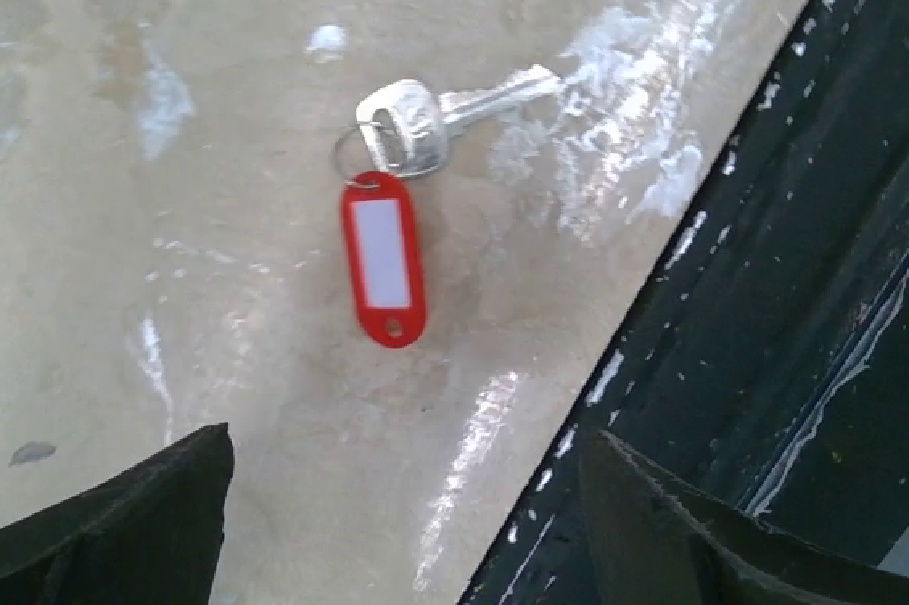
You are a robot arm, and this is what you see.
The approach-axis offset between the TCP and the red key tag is 6 cm.
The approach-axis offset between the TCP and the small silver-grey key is 9 cm.
